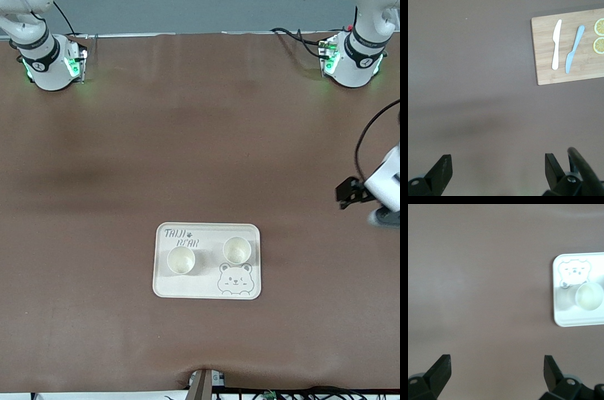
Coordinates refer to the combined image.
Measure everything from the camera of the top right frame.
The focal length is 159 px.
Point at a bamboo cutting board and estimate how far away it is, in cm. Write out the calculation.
Pixel: (579, 45)
Edges: (576, 12), (585, 79)
Span in the image = √((585 - 576)² + (79 - 12)²) = 68 px
Physical span ≈ 23.8 cm
Depth = focal length · physical span / span in the image = 159 · 23.8 / 68 = 55.7 cm
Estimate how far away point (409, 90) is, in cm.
59.5
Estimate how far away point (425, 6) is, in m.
0.55
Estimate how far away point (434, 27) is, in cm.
56.1
